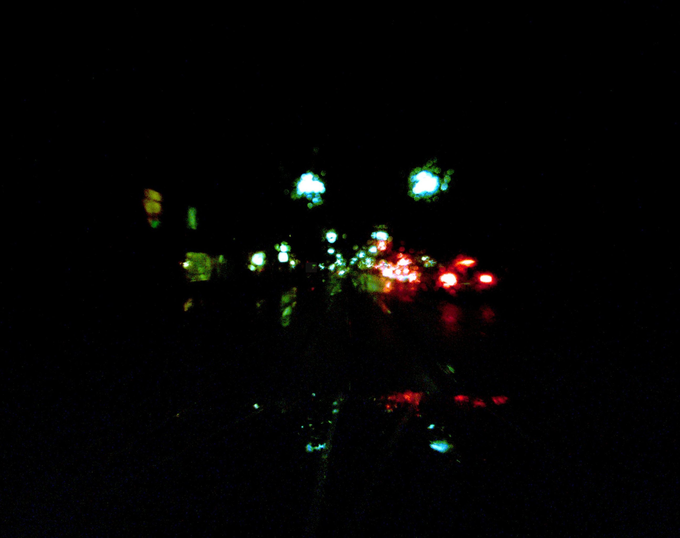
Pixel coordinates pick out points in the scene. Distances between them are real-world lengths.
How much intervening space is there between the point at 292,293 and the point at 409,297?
894 cm

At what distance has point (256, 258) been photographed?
109ft

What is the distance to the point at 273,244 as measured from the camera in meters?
41.7

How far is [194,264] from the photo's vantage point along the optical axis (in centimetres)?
1966

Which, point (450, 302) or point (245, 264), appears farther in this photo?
point (245, 264)

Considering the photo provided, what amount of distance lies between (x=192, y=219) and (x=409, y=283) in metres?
22.0

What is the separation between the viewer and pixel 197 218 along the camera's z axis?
2300 cm

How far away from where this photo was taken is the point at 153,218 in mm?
15932

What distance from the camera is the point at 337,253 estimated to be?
58835 mm

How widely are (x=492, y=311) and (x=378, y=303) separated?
486 centimetres

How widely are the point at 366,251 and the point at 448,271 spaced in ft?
162

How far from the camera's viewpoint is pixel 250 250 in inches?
1227

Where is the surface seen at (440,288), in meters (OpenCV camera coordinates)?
(4.93, 0.82, 11.91)

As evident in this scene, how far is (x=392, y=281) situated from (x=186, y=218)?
73.6 ft

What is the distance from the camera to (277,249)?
43.8m

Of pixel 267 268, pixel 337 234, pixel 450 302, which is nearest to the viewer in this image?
pixel 450 302

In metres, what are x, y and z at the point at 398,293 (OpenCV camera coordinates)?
(3.78, 1.40, 15.72)

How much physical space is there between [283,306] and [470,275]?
8692mm

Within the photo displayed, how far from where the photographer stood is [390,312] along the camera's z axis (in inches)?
347

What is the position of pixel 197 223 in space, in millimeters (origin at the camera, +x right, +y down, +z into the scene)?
(-12312, -4126, 20490)

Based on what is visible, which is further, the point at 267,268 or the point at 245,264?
the point at 267,268

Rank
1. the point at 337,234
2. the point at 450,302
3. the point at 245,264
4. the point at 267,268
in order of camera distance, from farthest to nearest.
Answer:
the point at 337,234
the point at 267,268
the point at 245,264
the point at 450,302

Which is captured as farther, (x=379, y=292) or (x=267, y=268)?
(x=267, y=268)
